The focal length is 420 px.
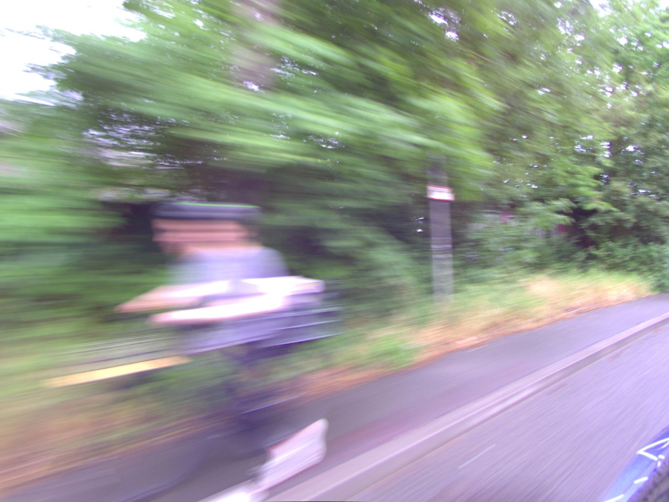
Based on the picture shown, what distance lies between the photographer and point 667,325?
8.00 metres

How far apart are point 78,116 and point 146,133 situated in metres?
1.19

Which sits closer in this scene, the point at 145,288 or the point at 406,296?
the point at 145,288

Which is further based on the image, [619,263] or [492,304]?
[619,263]

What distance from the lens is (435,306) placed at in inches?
256

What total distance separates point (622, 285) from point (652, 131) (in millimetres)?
5720

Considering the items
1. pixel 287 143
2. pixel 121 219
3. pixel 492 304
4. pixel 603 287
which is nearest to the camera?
pixel 287 143

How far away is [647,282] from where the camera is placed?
40.5ft

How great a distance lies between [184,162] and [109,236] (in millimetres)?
2248

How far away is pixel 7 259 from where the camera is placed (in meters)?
4.74

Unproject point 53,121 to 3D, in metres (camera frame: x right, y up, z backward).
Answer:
(-2.51, 1.11, -3.60)

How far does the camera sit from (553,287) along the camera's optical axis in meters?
9.61

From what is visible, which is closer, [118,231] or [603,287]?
[118,231]

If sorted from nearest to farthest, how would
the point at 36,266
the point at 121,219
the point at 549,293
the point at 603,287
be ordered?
the point at 36,266 → the point at 121,219 → the point at 549,293 → the point at 603,287

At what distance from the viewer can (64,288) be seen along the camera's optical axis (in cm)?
390

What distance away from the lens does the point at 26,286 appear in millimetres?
4070

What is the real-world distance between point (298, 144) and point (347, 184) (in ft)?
3.06

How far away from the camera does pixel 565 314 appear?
844 cm

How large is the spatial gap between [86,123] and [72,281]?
1.52m

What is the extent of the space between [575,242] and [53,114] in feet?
61.1

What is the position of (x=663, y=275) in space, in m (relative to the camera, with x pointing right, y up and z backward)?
(9.94, -0.71, -12.96)

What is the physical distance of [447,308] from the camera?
6585 millimetres

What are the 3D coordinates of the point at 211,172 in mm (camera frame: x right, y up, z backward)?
(-1389, 854, -4620)
